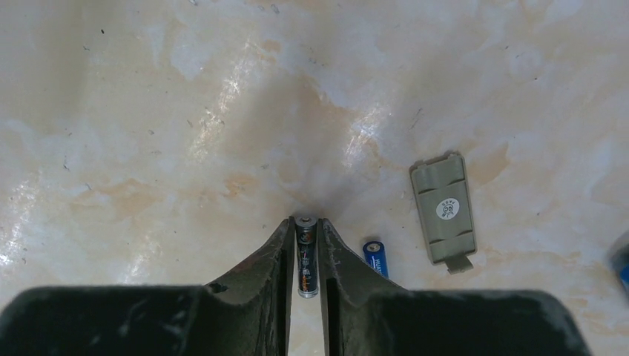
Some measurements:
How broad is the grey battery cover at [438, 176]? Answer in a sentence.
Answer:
It measures about 2.5 cm.
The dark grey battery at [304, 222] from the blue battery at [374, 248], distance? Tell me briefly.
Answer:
About 3.8 cm, straight-line.
